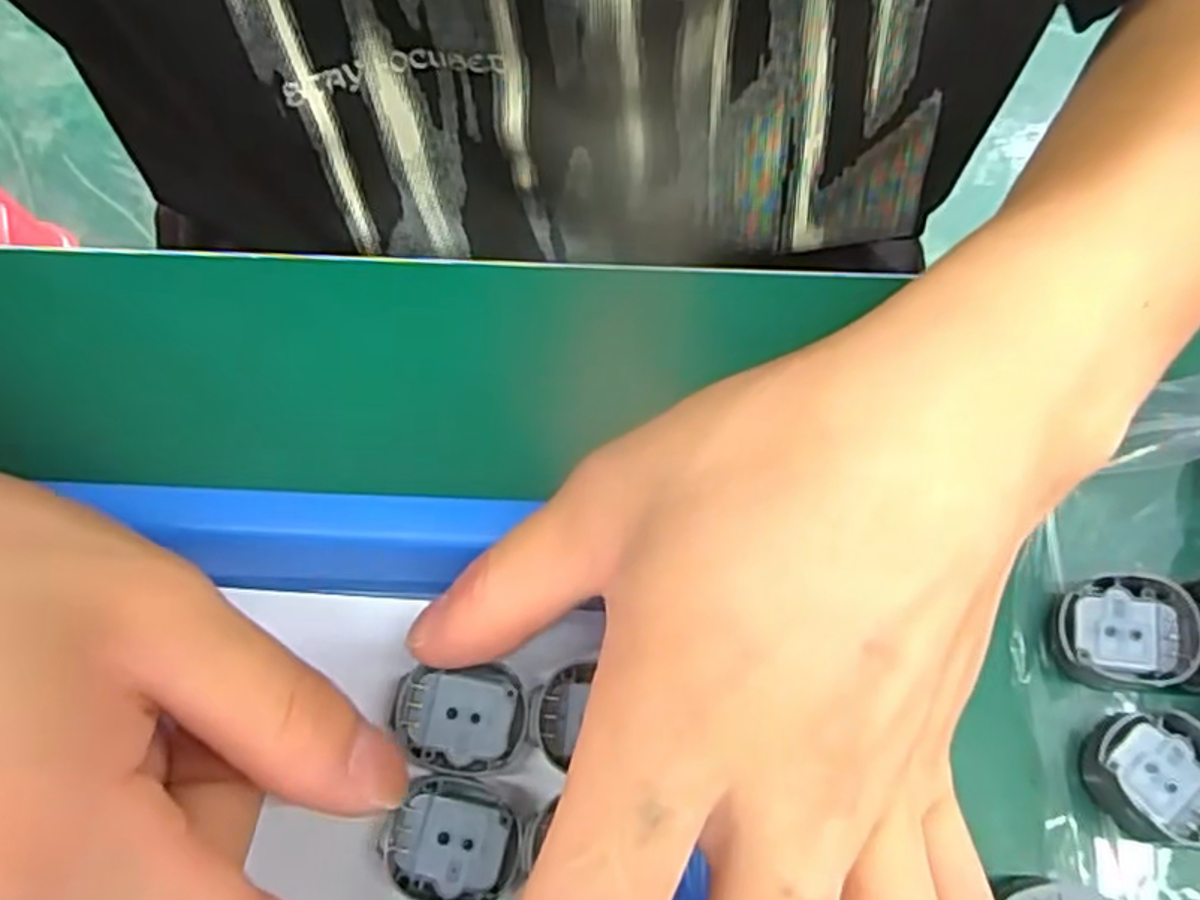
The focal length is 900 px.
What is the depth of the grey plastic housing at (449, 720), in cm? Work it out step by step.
Endpoints: (390, 720), (524, 720)
Physical span: about 2.9 cm
Span in the image = 524 - 390 = 134 px
Depth = focal length * physical span / span in the image = 900 * 2.9 / 134 = 19.5 cm
